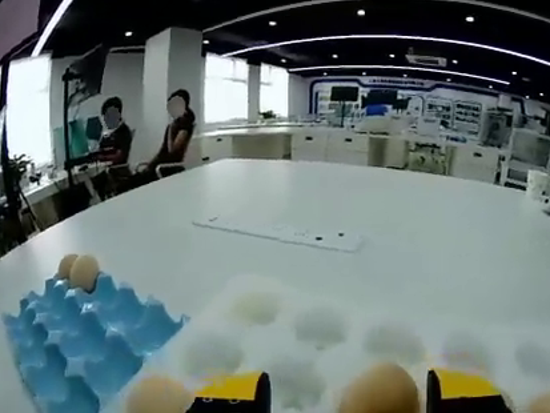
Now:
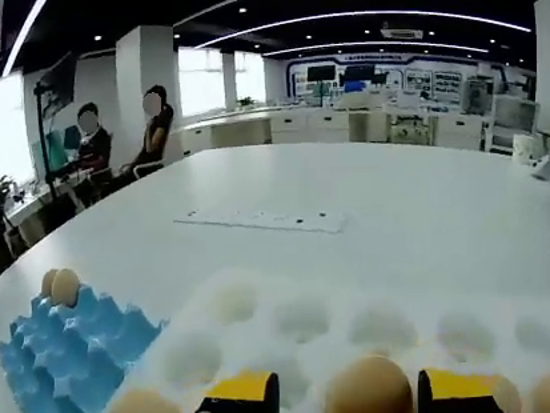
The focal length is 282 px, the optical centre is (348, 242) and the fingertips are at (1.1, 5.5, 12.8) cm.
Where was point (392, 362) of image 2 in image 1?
[402, 369]
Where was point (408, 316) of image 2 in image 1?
[417, 333]
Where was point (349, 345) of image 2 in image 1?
[364, 354]
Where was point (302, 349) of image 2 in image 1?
[322, 355]
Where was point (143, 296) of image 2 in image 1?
[165, 292]
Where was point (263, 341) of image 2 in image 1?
[282, 345]
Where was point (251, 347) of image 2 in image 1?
[271, 349]
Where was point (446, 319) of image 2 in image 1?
[452, 338]
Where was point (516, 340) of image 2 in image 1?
[515, 362]
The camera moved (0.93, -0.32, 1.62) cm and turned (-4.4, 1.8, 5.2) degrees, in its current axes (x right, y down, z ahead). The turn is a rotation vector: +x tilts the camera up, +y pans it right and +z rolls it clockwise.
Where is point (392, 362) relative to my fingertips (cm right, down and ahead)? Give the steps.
In image 1: (402, 369)
Lens distortion: too large to triangulate
Depth by eye ≈ 12.0 cm
Right of the camera ≈ 2.0 cm
Down from the camera ≈ 5.5 cm
Offset = (right, down, depth) − fingertips = (2.0, 5.5, 12.0) − (1.1, 5.5, 12.8) = (0.9, 0.0, -0.8) cm
Between the fingers? yes
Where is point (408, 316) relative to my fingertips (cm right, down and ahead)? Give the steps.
In image 1: (417, 333)
Lens distortion: too large to triangulate
Depth by eye ≈ 17.5 cm
Right of the camera ≈ 3.9 cm
Down from the camera ≈ 4.8 cm
Offset = (right, down, depth) − fingertips = (3.9, 4.8, 17.5) − (1.1, 5.5, 12.8) = (2.8, -0.7, 4.7) cm
Between the fingers? no
